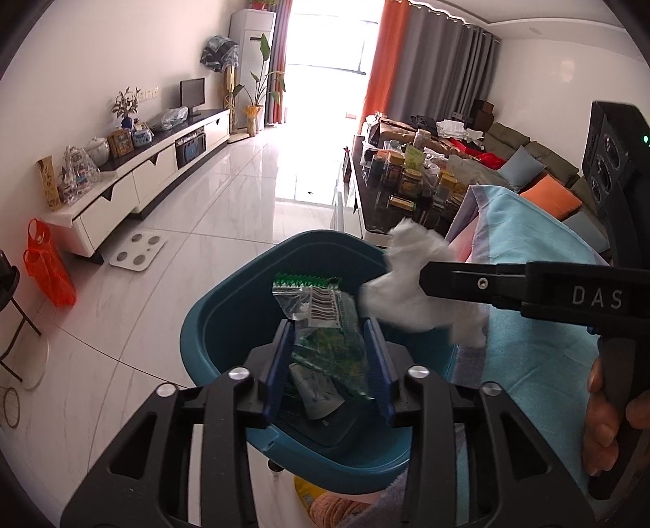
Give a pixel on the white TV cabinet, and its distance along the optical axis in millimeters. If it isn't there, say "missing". (x=142, y=178), 1047 mm
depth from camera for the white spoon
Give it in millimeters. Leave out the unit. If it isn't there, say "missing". missing
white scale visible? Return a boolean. true
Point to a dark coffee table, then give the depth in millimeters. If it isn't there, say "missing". (x=375, y=211), 830 mm
